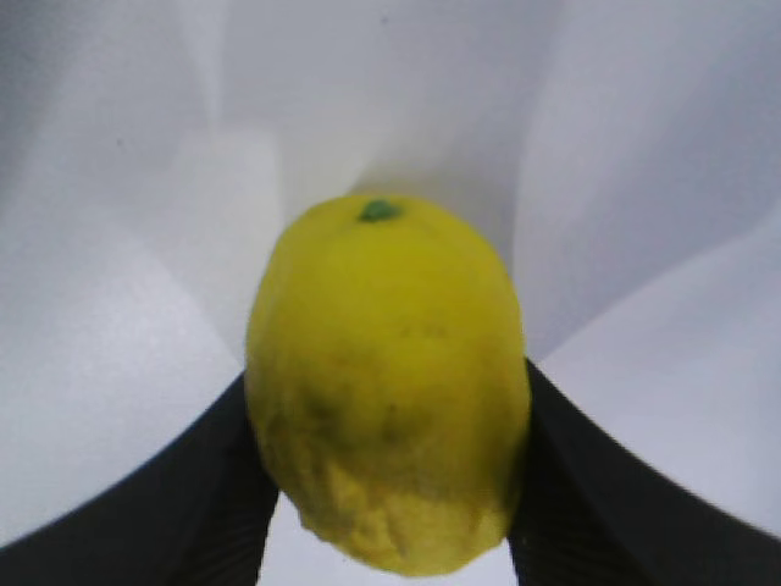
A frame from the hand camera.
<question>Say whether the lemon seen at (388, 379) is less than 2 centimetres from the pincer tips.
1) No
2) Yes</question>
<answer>1</answer>
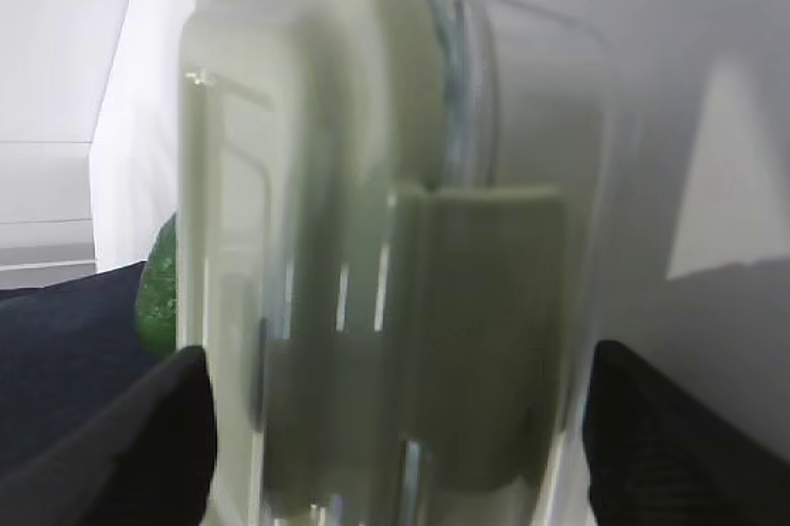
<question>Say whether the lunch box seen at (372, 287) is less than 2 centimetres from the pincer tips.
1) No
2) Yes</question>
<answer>1</answer>
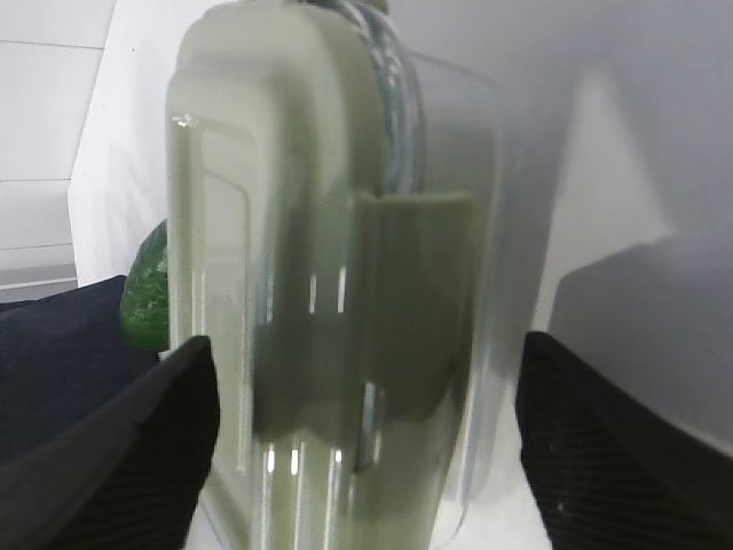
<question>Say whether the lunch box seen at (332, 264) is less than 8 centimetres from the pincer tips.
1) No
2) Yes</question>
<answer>2</answer>
